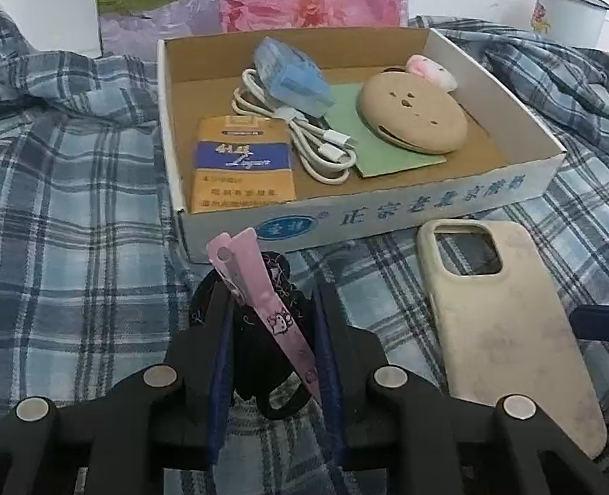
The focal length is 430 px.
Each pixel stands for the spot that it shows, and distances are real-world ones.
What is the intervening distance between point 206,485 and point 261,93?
0.771ft

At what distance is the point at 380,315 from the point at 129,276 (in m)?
0.13

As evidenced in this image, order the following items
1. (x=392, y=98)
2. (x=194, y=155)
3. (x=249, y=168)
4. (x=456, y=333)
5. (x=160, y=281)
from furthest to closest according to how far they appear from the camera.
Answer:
(x=392, y=98), (x=194, y=155), (x=249, y=168), (x=160, y=281), (x=456, y=333)

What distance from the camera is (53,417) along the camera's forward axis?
0.07 meters

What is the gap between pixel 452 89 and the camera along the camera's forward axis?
325mm

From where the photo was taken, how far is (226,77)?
1.037 ft

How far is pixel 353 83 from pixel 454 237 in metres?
0.15

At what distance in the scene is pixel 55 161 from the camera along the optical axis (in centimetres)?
23.6

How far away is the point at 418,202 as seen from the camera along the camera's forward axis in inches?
8.45

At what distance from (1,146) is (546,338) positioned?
1.077ft

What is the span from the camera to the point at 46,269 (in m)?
0.20

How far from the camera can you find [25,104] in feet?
0.84

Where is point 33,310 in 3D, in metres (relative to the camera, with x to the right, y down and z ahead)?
(-0.133, 0.036, 0.181)

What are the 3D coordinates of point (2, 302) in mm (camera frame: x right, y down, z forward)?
(-152, 34, 177)

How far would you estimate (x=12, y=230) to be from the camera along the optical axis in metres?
0.19

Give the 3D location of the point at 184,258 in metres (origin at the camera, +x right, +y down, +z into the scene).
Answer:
(-0.057, 0.006, 0.198)

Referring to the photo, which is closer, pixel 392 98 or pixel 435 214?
pixel 435 214

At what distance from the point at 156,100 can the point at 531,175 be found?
0.27 m

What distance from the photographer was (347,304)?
8.10 inches

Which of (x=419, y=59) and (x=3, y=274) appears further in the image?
(x=419, y=59)

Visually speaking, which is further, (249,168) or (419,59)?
(419,59)

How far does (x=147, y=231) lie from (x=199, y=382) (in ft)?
0.51

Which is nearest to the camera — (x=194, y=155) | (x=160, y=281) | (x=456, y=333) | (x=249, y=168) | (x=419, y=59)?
(x=456, y=333)
